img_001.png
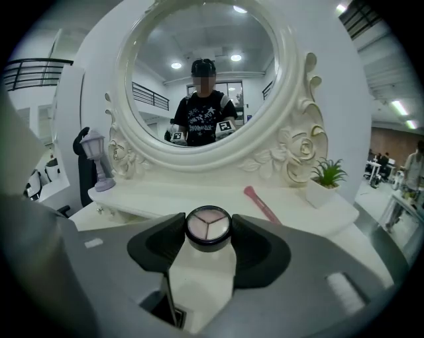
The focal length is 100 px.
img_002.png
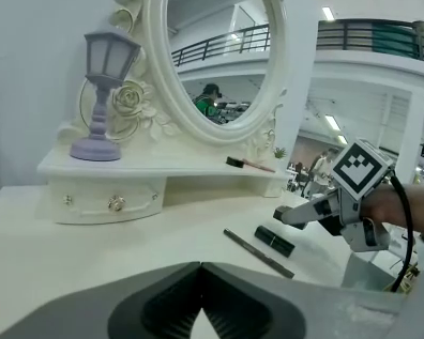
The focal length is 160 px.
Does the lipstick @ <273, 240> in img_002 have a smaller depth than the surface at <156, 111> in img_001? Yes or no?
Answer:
Yes
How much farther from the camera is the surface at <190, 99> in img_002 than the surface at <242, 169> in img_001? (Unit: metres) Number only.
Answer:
0.14
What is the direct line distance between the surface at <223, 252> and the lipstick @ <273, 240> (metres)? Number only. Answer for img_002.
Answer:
0.10
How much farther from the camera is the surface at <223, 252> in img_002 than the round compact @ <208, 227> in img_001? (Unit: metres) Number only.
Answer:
0.13
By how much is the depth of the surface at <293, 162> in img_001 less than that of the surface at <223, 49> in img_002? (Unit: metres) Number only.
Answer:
3.62
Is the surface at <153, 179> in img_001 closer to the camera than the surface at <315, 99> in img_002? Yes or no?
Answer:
Yes
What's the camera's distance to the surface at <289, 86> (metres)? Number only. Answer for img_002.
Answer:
0.64
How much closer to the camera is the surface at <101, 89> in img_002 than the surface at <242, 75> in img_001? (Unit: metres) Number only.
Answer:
2.96
